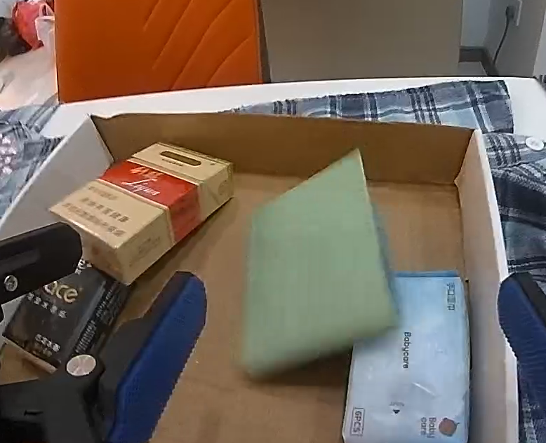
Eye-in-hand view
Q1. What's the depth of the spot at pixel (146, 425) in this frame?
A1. From where the picture was taken, the spot at pixel (146, 425) is about 3.2 inches away.

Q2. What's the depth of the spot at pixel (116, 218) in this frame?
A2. From where the picture was taken, the spot at pixel (116, 218) is about 7.6 inches away.

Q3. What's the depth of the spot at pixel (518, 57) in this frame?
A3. From where the picture was taken, the spot at pixel (518, 57) is about 41.6 inches away.

